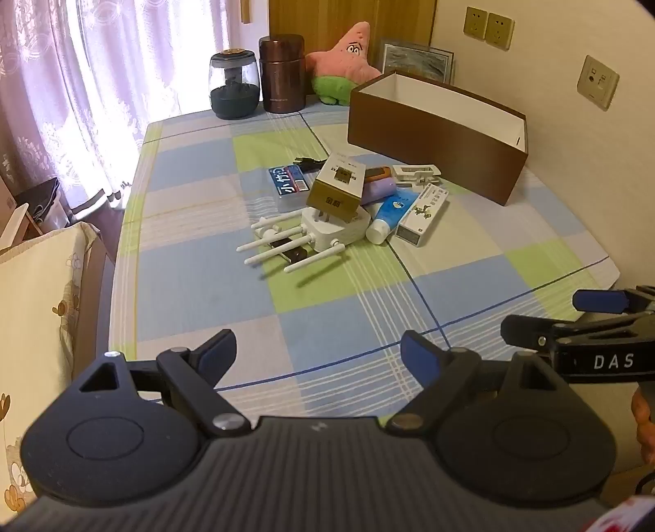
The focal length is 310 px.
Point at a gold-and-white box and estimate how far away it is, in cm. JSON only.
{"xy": [338, 186], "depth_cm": 35.1}
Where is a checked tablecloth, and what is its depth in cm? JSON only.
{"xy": [328, 311], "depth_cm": 34.6}
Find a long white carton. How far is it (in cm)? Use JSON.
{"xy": [424, 213], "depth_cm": 42.1}
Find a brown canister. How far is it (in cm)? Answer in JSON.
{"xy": [283, 74], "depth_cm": 61.2}
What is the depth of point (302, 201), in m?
0.452
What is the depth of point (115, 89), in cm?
112.9
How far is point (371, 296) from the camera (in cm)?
36.0
